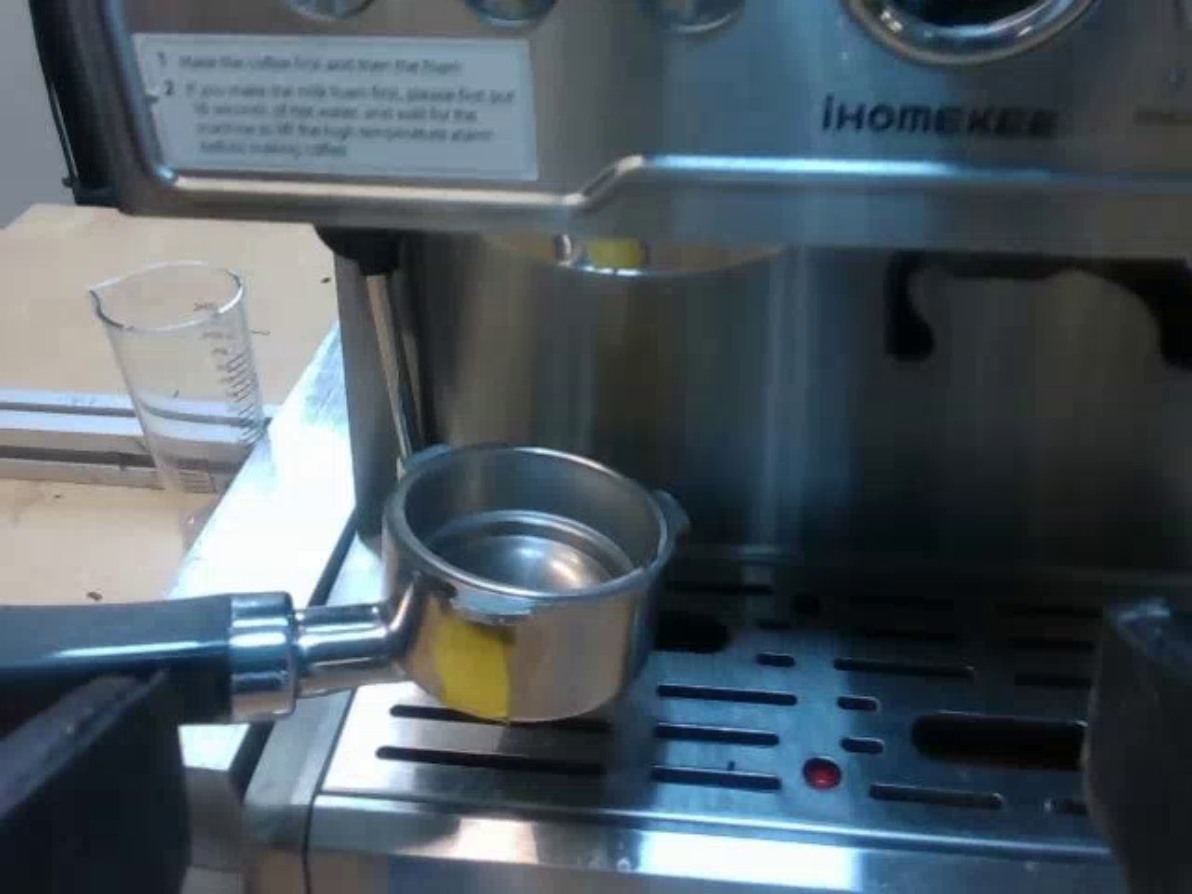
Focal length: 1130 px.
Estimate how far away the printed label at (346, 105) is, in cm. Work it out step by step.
Actual span ≈ 7.1 cm
Edges: (137, 98), (535, 113)
Span in the image = sqrt((535 - 137)^2 + (113 - 98)^2) = 398 px
Distance from the camera = focal length * actual span / span in the image = 1130 * 7.1 / 398 = 20.2 cm
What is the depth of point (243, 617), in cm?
24.2
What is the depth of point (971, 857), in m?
0.299
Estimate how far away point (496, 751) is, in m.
0.326
